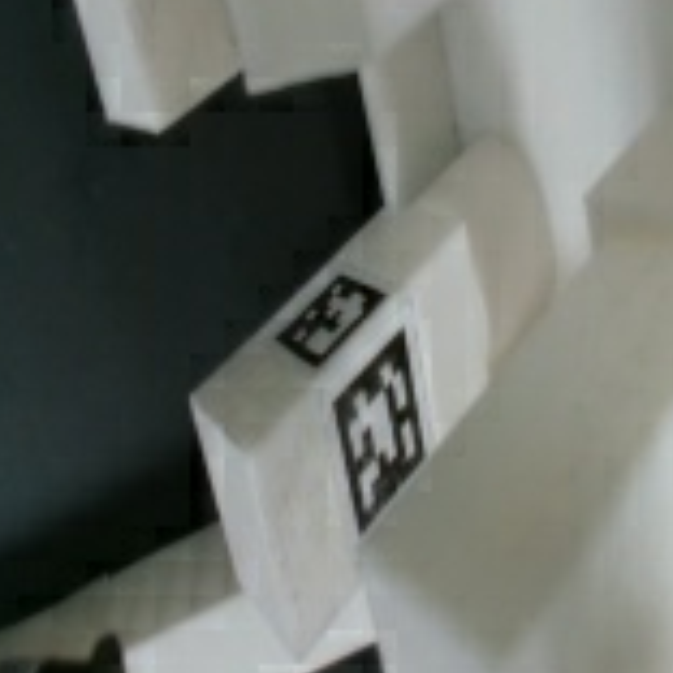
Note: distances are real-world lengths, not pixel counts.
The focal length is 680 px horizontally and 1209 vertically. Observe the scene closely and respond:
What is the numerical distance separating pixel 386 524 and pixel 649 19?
9.0 cm

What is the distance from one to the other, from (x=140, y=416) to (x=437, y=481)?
132 millimetres

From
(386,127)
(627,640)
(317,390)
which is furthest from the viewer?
(386,127)

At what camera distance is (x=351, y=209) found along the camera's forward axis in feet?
0.67

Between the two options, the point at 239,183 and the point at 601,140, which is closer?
the point at 601,140

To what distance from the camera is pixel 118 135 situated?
199 millimetres

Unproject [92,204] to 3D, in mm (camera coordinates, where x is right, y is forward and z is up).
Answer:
(-71, 203, 22)

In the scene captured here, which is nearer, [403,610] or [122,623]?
[403,610]

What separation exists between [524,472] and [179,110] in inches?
2.99

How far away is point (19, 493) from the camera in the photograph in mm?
220

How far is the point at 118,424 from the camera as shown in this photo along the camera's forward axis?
0.707ft

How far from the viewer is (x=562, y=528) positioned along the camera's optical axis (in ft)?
0.30

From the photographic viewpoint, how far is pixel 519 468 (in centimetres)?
10.2

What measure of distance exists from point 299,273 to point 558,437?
114 millimetres

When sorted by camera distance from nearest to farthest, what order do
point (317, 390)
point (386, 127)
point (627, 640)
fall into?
point (627, 640) → point (317, 390) → point (386, 127)

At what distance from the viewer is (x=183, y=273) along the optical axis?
0.21 meters

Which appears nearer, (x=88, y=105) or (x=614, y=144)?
(x=614, y=144)

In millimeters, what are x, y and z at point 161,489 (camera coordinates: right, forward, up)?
(-55, 220, -27)

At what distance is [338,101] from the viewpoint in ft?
0.65

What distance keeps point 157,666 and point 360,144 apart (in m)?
0.10

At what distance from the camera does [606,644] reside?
93 millimetres

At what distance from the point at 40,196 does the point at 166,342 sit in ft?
0.14

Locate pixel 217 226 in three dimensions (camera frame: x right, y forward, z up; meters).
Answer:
(-0.035, 0.204, 0.018)
